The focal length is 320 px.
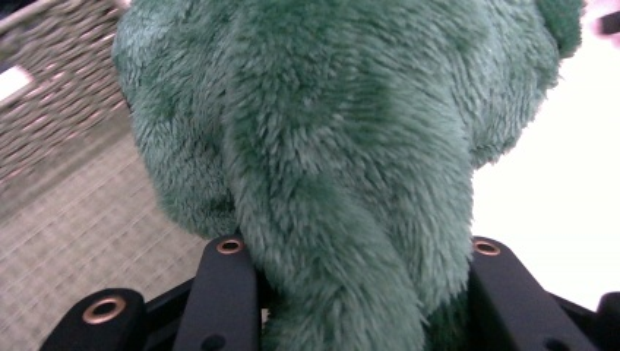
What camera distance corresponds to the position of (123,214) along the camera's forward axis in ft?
0.916

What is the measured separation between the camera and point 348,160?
0.220ft

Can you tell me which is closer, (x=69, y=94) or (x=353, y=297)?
(x=353, y=297)

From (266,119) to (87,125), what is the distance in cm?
31.4

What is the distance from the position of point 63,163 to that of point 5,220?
66mm

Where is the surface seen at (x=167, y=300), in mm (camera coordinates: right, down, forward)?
(-31, 27, 68)

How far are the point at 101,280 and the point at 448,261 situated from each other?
288 millimetres

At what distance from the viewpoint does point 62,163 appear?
0.298m

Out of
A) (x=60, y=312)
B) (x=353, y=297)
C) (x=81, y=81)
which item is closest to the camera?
(x=353, y=297)

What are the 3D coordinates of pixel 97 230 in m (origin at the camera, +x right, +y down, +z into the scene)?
(-0.186, 0.048, 0.275)

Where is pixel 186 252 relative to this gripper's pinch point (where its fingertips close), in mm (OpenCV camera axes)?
(-113, 57, 152)

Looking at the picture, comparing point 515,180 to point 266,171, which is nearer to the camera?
point 266,171

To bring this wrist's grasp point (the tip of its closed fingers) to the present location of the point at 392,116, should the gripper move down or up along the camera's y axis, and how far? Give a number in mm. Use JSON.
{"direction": "up", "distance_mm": 20}

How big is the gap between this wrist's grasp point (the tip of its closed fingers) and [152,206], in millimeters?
225

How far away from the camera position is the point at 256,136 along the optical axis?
0.234 feet

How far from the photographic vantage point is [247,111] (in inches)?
2.83

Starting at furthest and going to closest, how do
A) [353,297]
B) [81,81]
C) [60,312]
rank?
[81,81]
[60,312]
[353,297]

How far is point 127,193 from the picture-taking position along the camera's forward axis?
0.937 ft

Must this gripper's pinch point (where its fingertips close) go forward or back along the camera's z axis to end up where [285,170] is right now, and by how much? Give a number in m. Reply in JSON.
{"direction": "back", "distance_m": 0.044}

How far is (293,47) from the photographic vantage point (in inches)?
2.76

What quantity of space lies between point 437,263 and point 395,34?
0.049 metres

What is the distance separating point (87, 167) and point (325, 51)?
31.1cm

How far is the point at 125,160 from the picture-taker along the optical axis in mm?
298

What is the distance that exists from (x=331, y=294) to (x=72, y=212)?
308 millimetres

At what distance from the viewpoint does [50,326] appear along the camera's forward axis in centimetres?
24.8

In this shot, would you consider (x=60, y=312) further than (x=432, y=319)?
Yes

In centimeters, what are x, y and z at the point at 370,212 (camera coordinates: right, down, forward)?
(1.3, 0.8, 6.6)
